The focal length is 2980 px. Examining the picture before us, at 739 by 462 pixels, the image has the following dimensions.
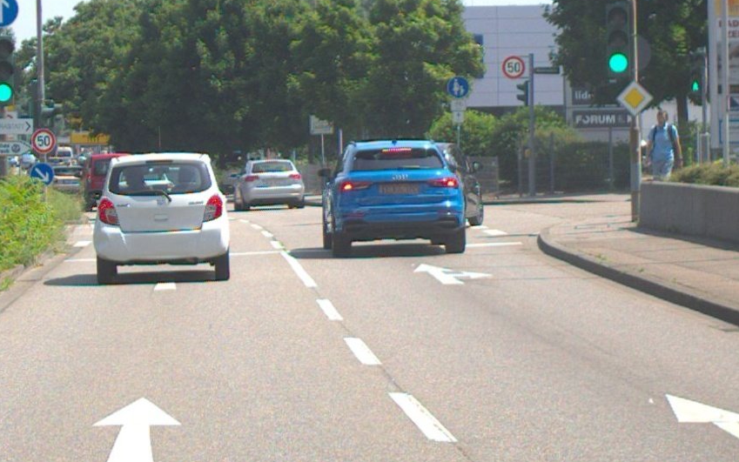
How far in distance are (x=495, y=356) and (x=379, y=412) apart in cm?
500

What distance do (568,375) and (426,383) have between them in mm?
1184

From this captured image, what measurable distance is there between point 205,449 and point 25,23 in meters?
33.7

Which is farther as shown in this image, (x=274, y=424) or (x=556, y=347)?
(x=556, y=347)

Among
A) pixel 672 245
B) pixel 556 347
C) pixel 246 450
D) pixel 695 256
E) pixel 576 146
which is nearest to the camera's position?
pixel 246 450

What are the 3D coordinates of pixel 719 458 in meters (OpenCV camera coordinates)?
(1.74, 1.13, 15.01)

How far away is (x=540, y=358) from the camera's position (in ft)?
73.3

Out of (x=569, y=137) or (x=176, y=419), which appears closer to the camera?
(x=176, y=419)

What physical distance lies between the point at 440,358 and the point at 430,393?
11.9 feet

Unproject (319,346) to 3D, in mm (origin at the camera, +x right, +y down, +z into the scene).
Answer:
(-391, 904, 23449)

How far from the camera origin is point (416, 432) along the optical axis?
53.6 feet

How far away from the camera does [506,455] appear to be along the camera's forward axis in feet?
49.5

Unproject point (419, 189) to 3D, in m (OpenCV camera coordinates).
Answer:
(0.68, -0.57, 40.49)

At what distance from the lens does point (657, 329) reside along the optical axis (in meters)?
25.8

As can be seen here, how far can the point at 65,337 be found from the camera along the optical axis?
24691 mm

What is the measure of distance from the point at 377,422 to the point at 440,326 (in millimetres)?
9257

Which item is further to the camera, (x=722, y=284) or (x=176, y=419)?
(x=722, y=284)

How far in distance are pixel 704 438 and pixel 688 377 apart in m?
4.18

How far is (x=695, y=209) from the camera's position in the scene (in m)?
43.2

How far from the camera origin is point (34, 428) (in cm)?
1665

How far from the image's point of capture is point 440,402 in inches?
725

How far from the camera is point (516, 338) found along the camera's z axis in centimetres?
2449

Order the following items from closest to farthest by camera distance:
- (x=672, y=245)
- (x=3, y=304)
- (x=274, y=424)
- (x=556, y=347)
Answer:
(x=274, y=424), (x=556, y=347), (x=3, y=304), (x=672, y=245)
